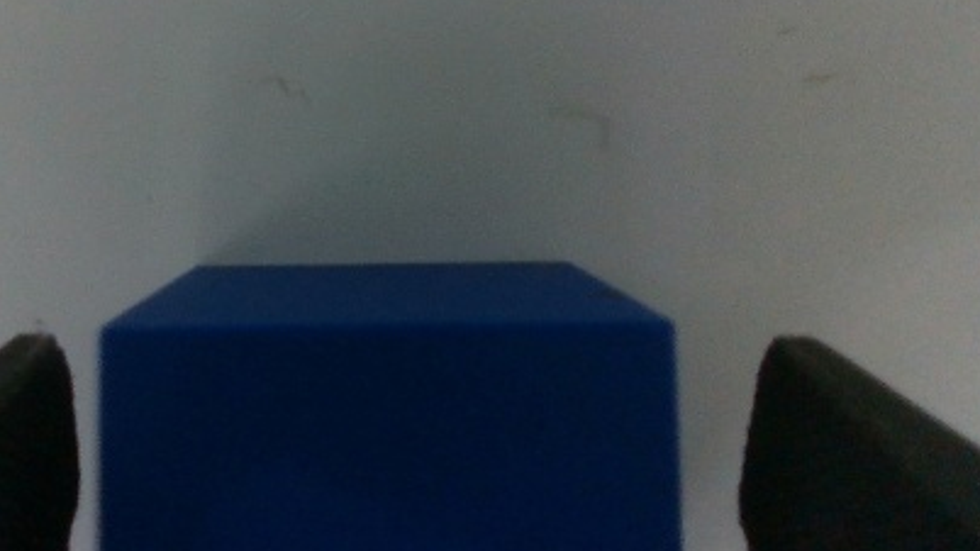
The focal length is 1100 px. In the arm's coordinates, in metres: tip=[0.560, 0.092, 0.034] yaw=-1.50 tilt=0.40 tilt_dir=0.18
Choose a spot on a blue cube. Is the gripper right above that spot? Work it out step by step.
Blue cube: pixel (374, 415)
Going straight down, the gripper lands at: (410, 423)
Error right in the picture ≈ -0.004 m
Error up in the picture ≈ 0.002 m
Picture right, in the arm's axes = (cos(yaw), sin(yaw)) = (cos(-1.50), sin(-1.50)) = (0.071, -0.997)
Picture up, in the arm's axes = (-sin(yaw), cos(yaw)) = (0.997, 0.071)
Move = error right × picture right + error up × picture up = -0.004 × (0.071, -0.997) + 0.002 × (0.997, 0.071) = (0.002, 0.004) m
Target = tip + move = (0.560, 0.092) + (0.002, 0.004) = (0.562, 0.096) m
Length of the move = √(0.002² + 0.004²) = 0.004 m
Lined up (within 0.02 m)? 0.004 < 0.02, so yes
